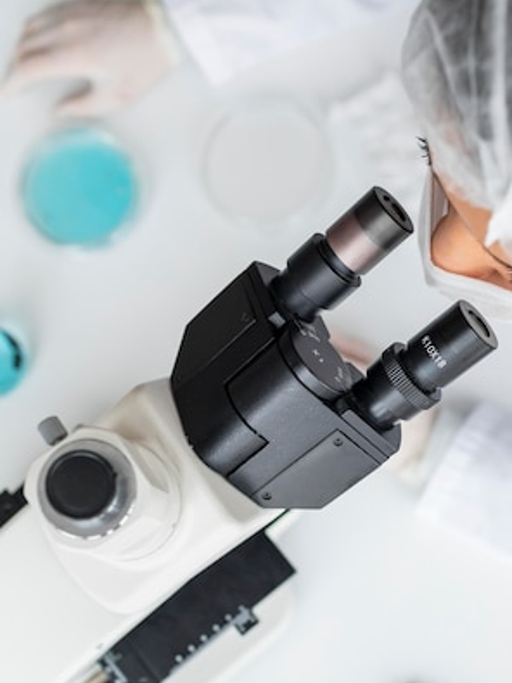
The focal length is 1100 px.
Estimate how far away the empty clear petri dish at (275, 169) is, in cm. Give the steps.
Endpoints: (203, 161), (332, 161)
True size ≈ 11.4 cm
Size in pixels = 332 - 203 = 129 px
Distance = focal length · true size / size in pixels = 1100 · 11.4 / 129 = 97.2 cm
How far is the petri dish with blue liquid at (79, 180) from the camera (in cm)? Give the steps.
Endpoints: (78, 126), (78, 247)
True size ≈ 10.4 cm
Size in pixels = 247 - 126 = 121 px
Distance = focal length · true size / size in pixels = 1100 · 10.4 / 121 = 94.5 cm
